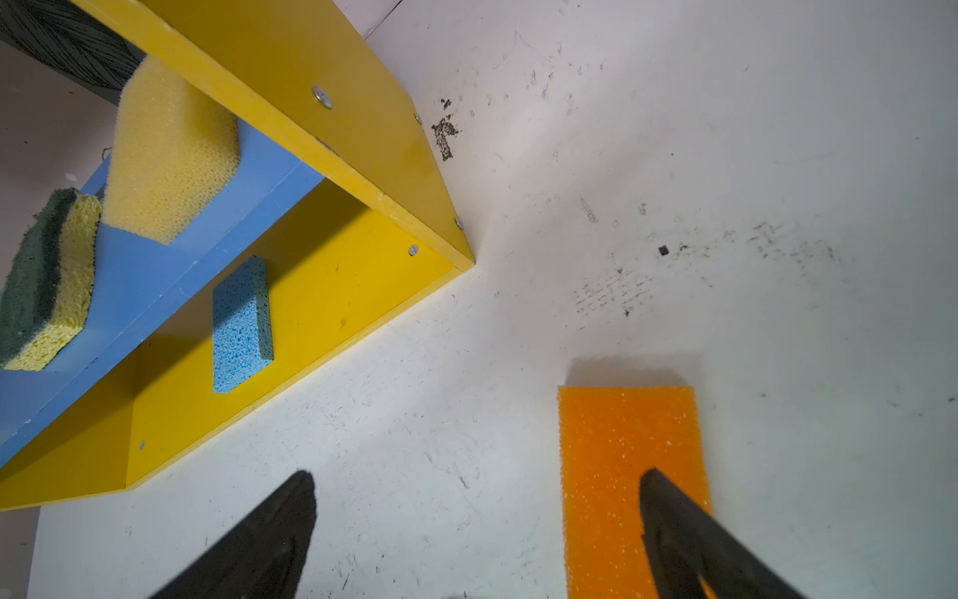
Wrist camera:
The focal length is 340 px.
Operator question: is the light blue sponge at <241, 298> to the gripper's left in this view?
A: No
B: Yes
B
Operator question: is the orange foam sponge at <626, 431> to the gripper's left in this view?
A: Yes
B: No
B
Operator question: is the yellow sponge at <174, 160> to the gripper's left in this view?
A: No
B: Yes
B
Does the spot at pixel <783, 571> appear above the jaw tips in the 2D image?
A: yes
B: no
B
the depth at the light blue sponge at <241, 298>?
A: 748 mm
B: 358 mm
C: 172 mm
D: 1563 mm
B
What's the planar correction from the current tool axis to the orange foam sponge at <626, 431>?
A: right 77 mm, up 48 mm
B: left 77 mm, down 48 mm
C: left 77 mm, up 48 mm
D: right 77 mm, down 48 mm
D
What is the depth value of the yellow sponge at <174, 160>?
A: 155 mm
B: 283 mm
A
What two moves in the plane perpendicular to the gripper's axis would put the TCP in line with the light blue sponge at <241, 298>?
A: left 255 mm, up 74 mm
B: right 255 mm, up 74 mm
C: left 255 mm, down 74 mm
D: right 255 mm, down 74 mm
C
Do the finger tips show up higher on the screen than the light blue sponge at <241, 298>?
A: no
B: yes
A
